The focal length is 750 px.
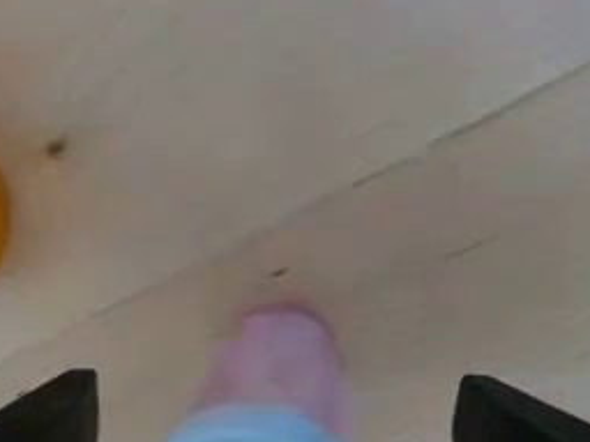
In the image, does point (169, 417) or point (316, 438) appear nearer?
point (316, 438)

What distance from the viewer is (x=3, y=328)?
0.146 m

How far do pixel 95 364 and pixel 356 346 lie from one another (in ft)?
0.171

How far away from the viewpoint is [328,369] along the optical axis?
4.83 inches

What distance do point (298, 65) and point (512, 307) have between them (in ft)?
0.192

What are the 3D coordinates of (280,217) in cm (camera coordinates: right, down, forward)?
(-0.3, 0.0, 14.0)

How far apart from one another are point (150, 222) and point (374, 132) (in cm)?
4.5

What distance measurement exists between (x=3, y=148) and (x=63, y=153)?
12 mm

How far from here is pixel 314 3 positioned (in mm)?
135

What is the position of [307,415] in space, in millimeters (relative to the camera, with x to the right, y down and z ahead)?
(1, 24, 89)

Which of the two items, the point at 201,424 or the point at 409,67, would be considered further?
the point at 409,67

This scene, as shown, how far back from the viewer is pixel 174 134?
5.48 inches

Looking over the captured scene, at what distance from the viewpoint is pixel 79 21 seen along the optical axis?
0.450 ft

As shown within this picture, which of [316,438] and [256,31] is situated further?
[256,31]

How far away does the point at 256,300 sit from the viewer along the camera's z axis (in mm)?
143

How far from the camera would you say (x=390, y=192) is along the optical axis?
0.455 ft

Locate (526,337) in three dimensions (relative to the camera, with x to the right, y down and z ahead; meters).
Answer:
(0.042, 0.022, 0.141)

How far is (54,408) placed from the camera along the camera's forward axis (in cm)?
8.7

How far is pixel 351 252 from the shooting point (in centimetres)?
14.1

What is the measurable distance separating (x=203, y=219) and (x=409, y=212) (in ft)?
0.124

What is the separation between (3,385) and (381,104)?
94 millimetres
